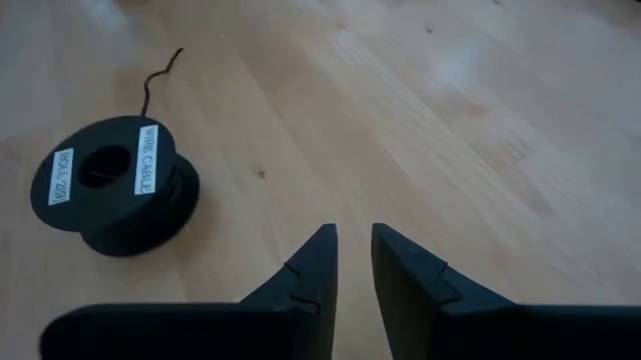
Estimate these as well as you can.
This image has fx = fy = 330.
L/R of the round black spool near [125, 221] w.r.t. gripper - Left
